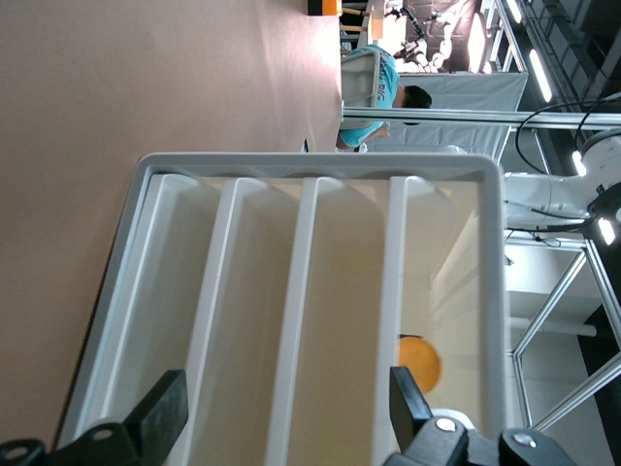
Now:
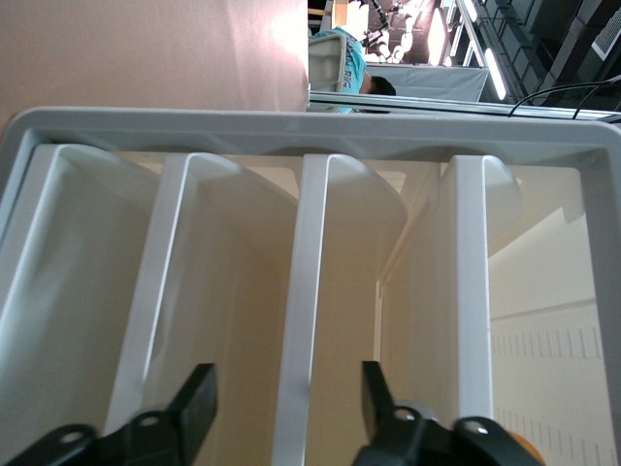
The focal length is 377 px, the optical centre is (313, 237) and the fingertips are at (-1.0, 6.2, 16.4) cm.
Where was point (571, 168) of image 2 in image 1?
[473, 182]
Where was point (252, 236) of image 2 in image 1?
[278, 231]
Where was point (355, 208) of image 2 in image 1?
[343, 210]
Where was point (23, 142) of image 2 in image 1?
[145, 175]
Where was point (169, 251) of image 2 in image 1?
[224, 246]
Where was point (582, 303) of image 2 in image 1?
[474, 272]
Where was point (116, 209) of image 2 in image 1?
[193, 214]
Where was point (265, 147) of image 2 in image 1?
[282, 173]
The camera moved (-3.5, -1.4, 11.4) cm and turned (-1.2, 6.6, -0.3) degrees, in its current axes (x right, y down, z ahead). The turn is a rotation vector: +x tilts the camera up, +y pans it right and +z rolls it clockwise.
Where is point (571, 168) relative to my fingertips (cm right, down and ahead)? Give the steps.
Match in image 1: (473, 182)
Lens distortion: small
With the camera's turn undone = (473, 182) rotated by (1.2, -6.6, 0.3) degrees = (425, 177)
Shift in x = 425 - 571 = -146 px
Pixels from centre = 425 - 313 = 112 px
Depth = (focal length * move right - pixels from centre * move ahead) / shift = (377 * (-3.5) - 112 * 11.4) / (-146) = (-1319.5 - 1276.8) / (-146) = -2596.3 / (-146) = 17.8 cm
Right of the camera = (x - centre x) * depth / focal length = (571 - 313) * 17.8 / 377 = 12.2 cm
Down from the camera = (y - centre y) * depth / focal length = (168 - 237) * 17.8 / 377 = -3.3 cm
From the fingertips = (right, down, depth) - fingertips = (12.2, -3.3, 17.8) - (-1.0, 6.2, 16.4) = (13.2, -9.5, 1.4) cm
If I closed now, would that point be between the fingertips? no
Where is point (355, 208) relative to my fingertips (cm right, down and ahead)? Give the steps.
Match in image 1: (343, 210)
Lens distortion: small
With the camera's turn undone = (343, 210) rotated by (1.2, -6.6, 0.3) degrees = (300, 202)
Shift in x = 300 - 355 = -55 px
Pixels from centre = 300 - 313 = -13 px
Depth = (focal length * move right - pixels from centre * move ahead) / shift = (377 * (-3.5) - (-13) * 11.4) / (-55) = (-1319.5 - (-148.2)) / (-55) = -1171.3 / (-55) = 21.3 cm
Right of the camera = (x - centre x) * depth / focal length = (355 - 313) * 21.3 / 377 = 2.4 cm
Down from the camera = (y - centre y) * depth / focal length = (208 - 237) * 21.3 / 377 = -1.6 cm
From the fingertips = (right, down, depth) - fingertips = (2.4, -1.6, 21.3) - (-1.0, 6.2, 16.4) = (3.4, -7.8, 4.9) cm
If I closed now, would that point be between the fingertips? no
